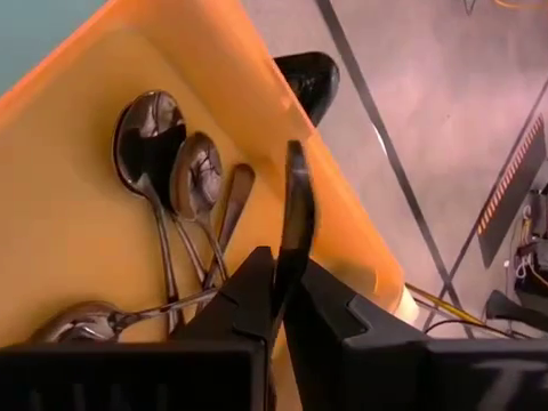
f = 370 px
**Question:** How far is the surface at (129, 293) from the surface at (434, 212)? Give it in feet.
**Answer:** Estimated: 7.8 ft.

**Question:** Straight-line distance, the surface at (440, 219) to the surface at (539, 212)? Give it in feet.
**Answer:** About 5.8 ft, straight-line.

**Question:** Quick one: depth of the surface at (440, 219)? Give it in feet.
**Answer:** Somewhere near 7.9 ft.

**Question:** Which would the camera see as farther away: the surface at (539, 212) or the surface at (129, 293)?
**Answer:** Looks like the surface at (539, 212).

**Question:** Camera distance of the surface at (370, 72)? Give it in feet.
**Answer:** Approximately 5.7 ft.

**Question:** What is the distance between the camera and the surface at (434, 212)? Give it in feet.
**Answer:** 7.6 ft or so.

